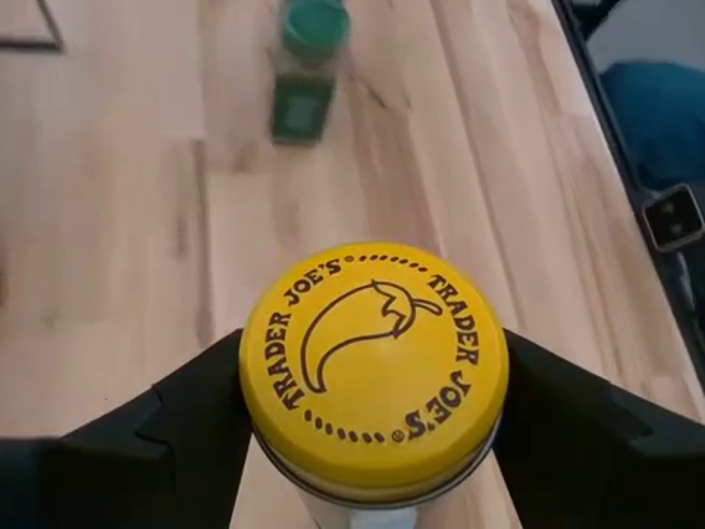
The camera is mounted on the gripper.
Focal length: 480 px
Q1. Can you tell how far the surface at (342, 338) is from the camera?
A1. approx. 8.3 centimeters

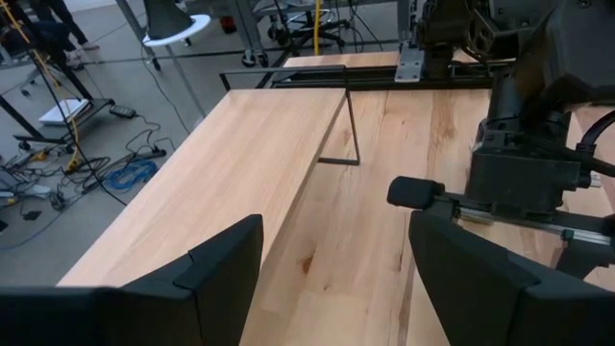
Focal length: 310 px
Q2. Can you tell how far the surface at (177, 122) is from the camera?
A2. approx. 238.9 centimeters

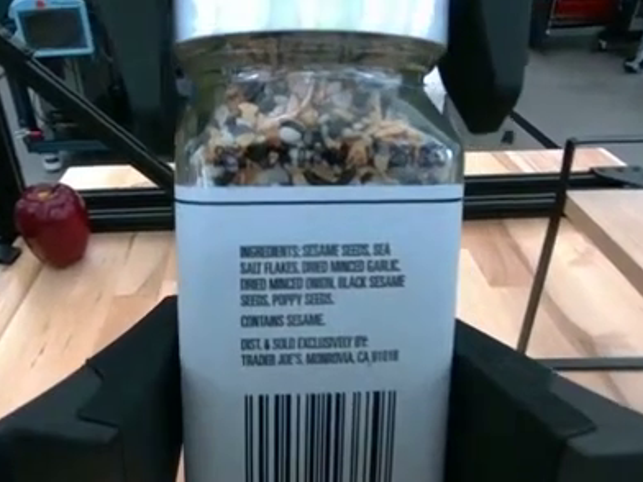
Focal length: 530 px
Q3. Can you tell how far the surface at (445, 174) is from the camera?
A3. approx. 7.9 centimeters

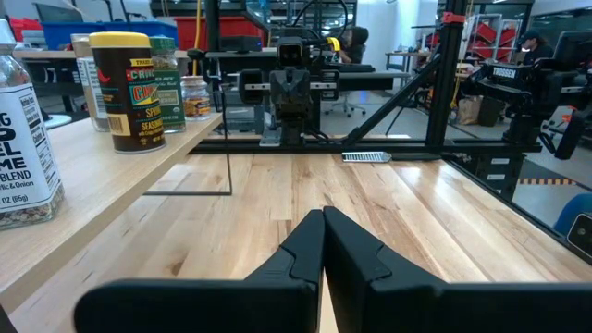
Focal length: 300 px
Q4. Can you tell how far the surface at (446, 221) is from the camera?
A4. approx. 45.7 centimeters

